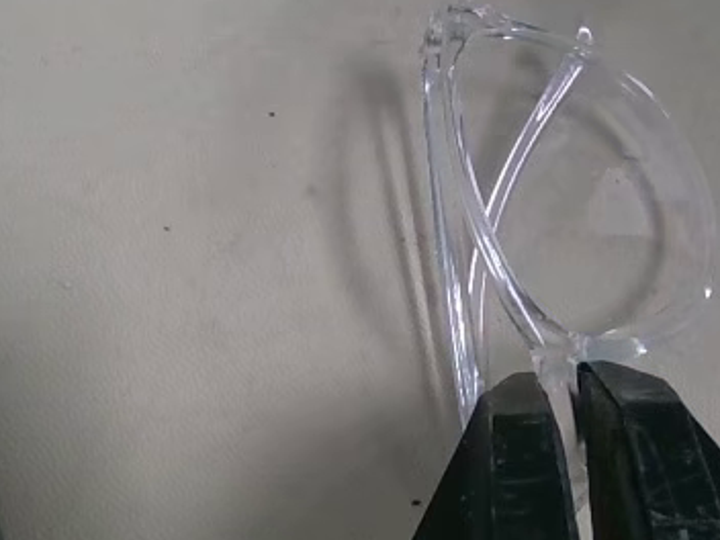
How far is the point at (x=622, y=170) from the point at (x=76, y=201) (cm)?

~8.8 cm

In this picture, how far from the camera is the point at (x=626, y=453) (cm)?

~7.2 cm

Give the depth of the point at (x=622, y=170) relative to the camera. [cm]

~13.3 cm

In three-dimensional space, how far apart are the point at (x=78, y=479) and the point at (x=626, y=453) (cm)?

~7.7 cm

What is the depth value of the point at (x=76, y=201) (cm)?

~13.2 cm

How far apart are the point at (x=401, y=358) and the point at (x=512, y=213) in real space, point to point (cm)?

~2.9 cm

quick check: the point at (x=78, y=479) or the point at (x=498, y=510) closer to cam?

the point at (x=498, y=510)

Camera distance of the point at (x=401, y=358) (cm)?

~12.1 cm

